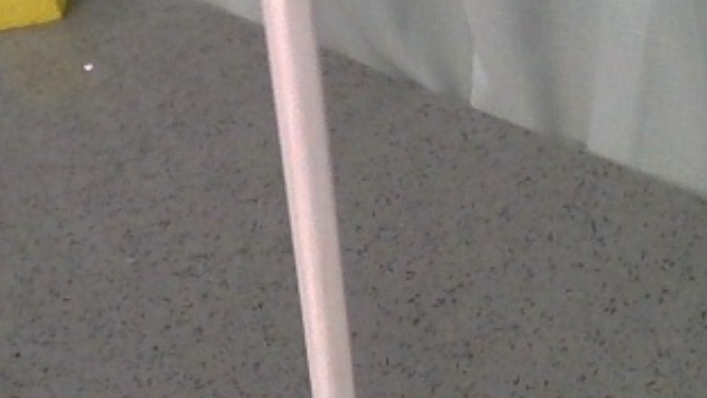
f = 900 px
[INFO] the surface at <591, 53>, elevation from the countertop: 4.1 cm
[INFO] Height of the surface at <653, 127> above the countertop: 1.9 cm
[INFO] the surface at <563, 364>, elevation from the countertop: 0.0 cm
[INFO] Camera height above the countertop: 27.3 cm
